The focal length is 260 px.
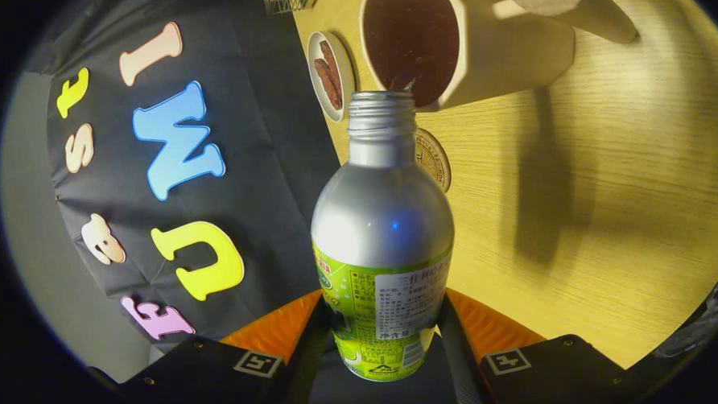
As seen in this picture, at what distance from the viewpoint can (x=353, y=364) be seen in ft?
0.429

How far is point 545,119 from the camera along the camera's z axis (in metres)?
0.140

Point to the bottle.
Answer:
[382,245]

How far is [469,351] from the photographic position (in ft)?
0.256

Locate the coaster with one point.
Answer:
[435,160]

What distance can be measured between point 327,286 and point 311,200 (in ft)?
2.261

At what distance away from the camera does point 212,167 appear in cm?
69.5

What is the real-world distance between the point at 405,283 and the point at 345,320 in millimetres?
40

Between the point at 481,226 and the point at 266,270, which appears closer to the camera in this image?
the point at 481,226

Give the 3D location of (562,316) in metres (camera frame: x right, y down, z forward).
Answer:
(0.203, 0.141, 0.186)

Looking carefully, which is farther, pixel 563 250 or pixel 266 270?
pixel 266 270

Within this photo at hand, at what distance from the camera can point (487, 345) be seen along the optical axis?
79mm

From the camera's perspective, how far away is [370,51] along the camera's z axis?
5.23 inches

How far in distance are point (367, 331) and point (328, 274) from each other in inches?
1.47

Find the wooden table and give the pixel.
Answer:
(627,212)

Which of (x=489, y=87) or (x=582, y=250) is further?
(x=582, y=250)

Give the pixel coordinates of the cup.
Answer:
[452,38]

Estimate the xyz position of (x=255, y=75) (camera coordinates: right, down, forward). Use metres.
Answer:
(-0.324, -0.430, 0.668)

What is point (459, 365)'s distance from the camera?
77 mm

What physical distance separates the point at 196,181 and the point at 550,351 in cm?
85.1

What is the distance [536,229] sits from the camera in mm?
191
